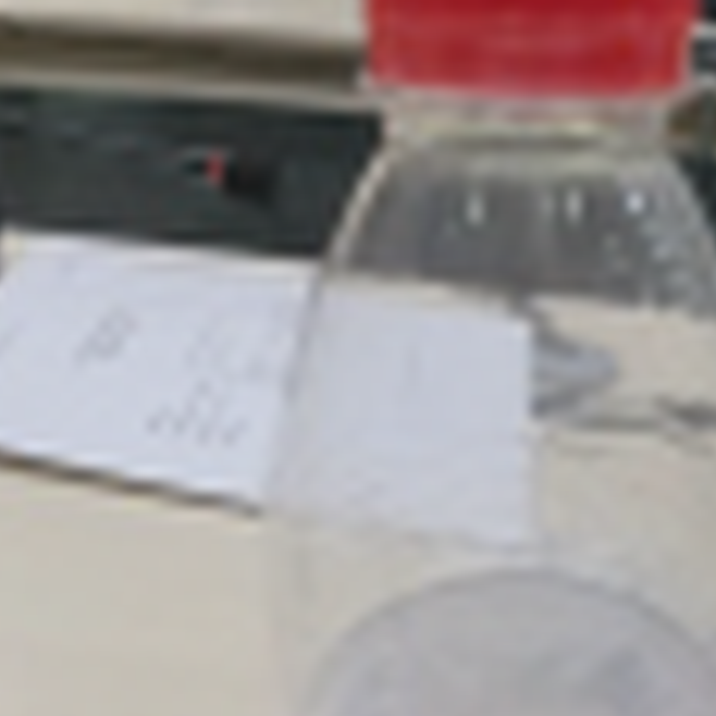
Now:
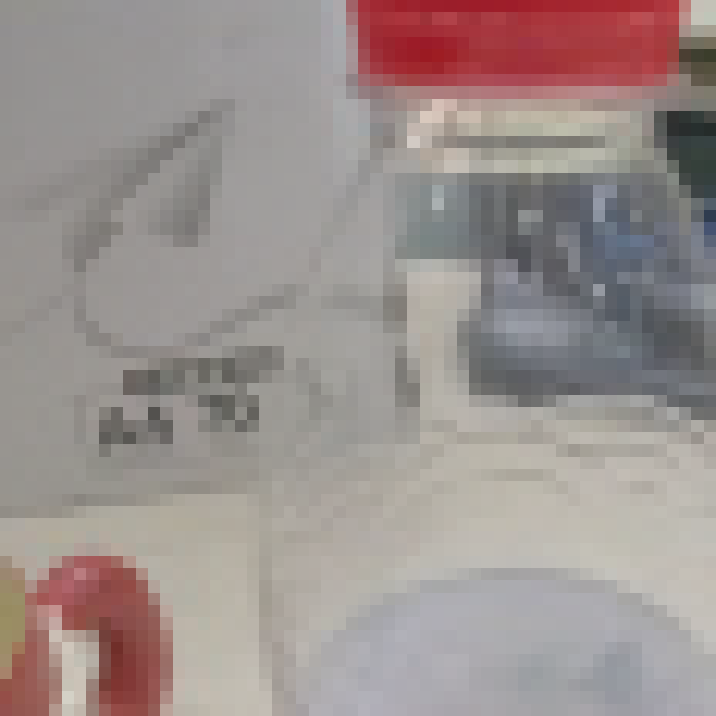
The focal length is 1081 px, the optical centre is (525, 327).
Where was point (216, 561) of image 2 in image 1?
out of view
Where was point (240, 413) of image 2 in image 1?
out of view
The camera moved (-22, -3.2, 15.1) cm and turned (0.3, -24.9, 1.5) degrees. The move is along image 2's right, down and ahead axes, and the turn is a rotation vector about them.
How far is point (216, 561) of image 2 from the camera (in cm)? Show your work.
In image 1: out of view, so can't triangulate
Depth ≈ 38.3 cm
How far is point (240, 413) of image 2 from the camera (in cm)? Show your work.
In image 1: out of view, so can't triangulate
Depth ≈ 41.6 cm
